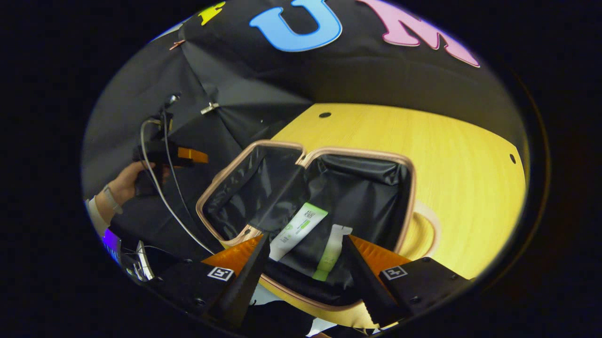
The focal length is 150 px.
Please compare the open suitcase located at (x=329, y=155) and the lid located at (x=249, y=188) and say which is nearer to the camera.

open suitcase

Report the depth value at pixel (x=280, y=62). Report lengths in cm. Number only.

46.1

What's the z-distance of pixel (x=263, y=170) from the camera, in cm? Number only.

45.3

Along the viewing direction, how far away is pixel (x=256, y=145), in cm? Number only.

46.9

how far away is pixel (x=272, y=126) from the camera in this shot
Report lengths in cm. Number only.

75.6

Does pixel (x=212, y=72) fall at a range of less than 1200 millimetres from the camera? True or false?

true

